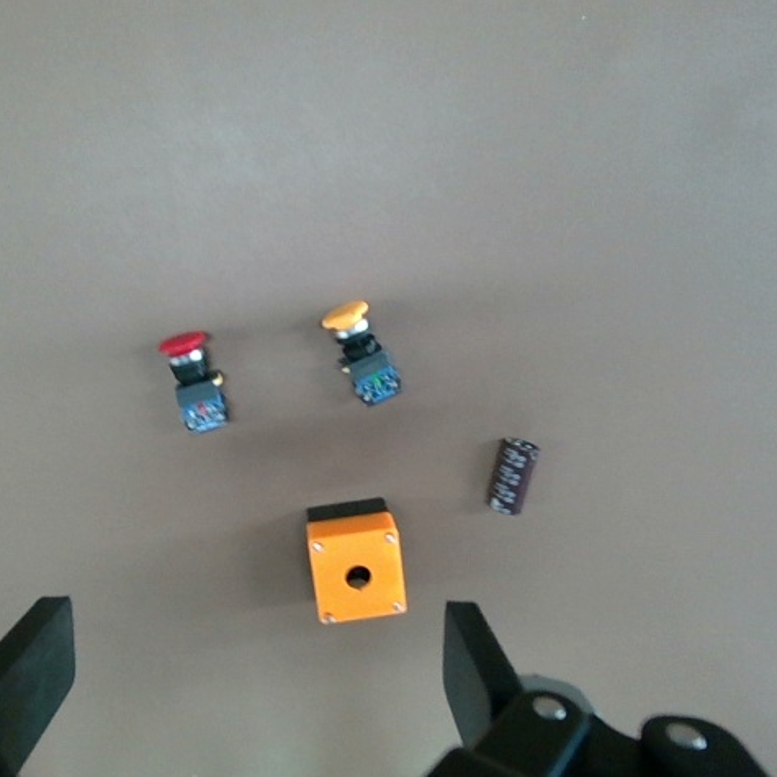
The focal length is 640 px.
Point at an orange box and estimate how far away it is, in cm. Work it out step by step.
Position in the image: (352, 535)
Endpoints: (348, 502), (363, 617)
Size in the image = √((363 − 348)² + (617 − 502)²) = 116 px
True size ≈ 9.6 cm
Depth = focal length × true size ÷ size in the image = 640 × 9.6 ÷ 116 = 53.0 cm
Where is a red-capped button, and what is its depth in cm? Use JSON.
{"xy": [180, 344], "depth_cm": 49.7}
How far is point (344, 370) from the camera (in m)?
0.513
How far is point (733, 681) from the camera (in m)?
0.629
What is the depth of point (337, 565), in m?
0.511
